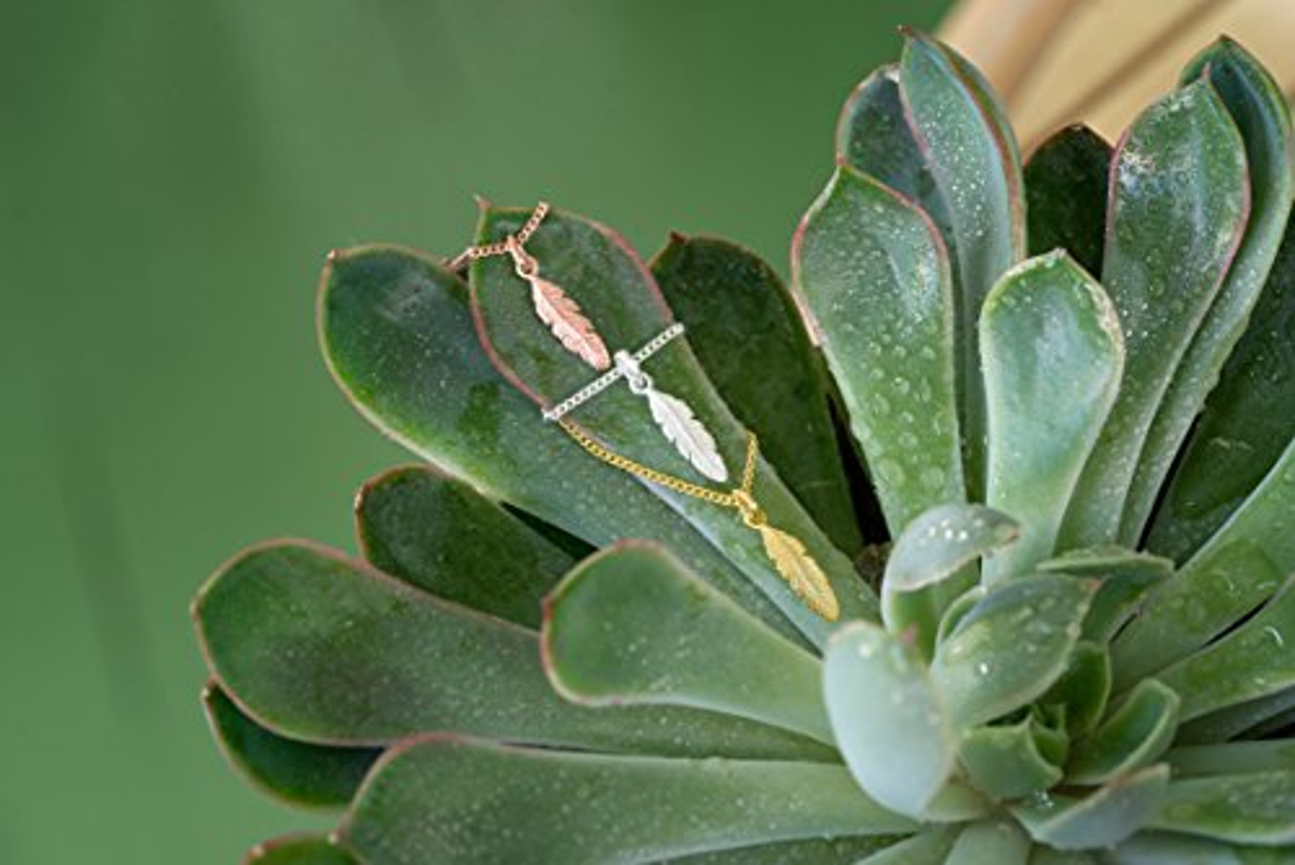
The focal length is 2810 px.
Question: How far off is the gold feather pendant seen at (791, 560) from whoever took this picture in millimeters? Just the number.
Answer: 309

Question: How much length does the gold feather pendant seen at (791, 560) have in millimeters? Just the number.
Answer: 18

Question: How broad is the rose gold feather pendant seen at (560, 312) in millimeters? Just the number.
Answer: 4

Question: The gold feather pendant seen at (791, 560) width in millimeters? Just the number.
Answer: 4

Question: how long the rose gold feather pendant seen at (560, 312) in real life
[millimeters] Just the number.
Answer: 18

